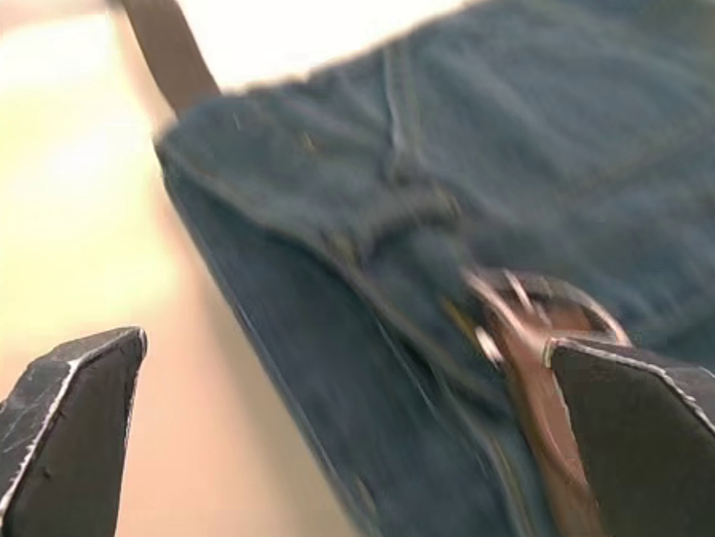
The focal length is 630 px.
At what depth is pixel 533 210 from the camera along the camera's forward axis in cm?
24.2

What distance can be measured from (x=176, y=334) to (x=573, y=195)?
0.159m

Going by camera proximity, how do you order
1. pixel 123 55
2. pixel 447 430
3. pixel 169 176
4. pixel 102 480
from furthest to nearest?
pixel 123 55
pixel 169 176
pixel 447 430
pixel 102 480

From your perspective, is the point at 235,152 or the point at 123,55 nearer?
the point at 235,152

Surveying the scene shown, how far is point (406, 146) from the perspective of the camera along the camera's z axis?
0.270m

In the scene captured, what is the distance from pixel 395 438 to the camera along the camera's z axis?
174 mm

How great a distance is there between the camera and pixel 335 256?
0.213 m

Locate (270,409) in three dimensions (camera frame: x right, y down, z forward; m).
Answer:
(-0.027, 0.043, 0.189)

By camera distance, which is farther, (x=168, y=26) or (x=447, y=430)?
(x=168, y=26)

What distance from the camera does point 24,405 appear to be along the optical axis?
0.220 feet

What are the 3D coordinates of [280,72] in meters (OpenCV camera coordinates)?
(-0.041, -0.102, 0.325)

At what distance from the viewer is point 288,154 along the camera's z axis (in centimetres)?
26.1

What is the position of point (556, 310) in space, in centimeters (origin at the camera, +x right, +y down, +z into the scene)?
(6.3, 1.4, 20.3)

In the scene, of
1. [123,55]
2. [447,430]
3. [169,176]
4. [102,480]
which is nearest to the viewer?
[102,480]

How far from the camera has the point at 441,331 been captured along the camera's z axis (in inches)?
7.67

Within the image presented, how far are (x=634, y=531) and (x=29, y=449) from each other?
0.075 m

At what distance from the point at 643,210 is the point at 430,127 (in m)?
0.095

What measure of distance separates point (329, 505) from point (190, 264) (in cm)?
10.6

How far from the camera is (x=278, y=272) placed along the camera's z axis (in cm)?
21.0

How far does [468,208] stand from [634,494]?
0.543 feet

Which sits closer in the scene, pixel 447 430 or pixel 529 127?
pixel 447 430

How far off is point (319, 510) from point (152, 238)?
125 mm

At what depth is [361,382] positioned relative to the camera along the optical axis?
0.604 feet
